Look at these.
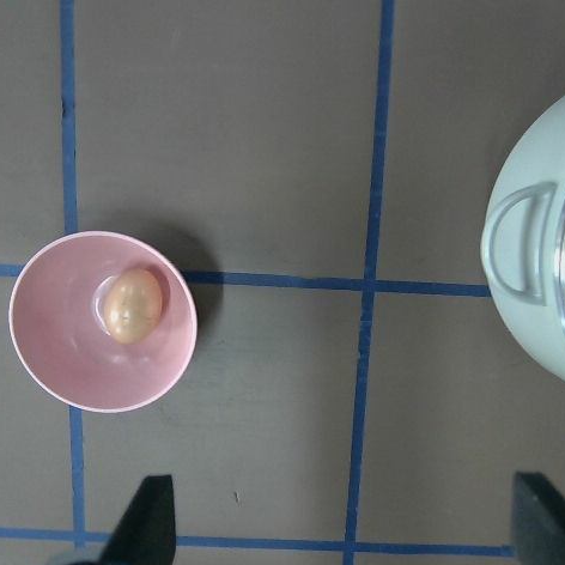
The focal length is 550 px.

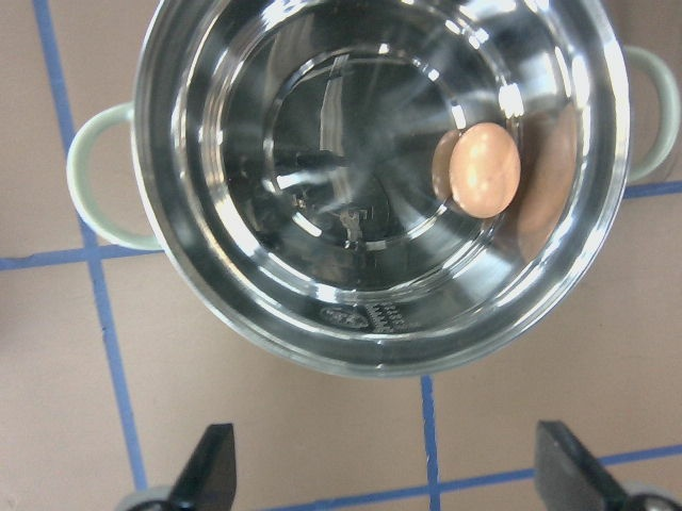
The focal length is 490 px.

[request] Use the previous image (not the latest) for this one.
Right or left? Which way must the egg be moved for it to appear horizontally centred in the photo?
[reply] right
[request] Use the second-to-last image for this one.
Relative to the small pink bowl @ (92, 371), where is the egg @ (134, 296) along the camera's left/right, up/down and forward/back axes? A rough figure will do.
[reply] right 4 centimetres; up 6 centimetres; back 1 centimetre
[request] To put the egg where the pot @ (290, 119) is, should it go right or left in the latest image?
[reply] left
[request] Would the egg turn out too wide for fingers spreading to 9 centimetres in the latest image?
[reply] nope
